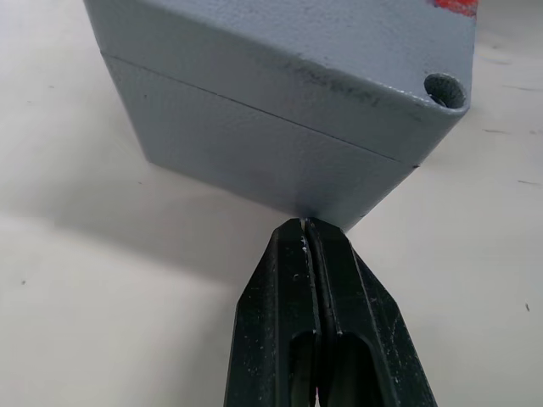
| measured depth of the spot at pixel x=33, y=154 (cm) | 10 |
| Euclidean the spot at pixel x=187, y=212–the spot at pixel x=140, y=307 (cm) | 3 |
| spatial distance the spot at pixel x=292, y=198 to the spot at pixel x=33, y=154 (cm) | 8 |
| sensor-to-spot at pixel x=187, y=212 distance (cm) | 10 |
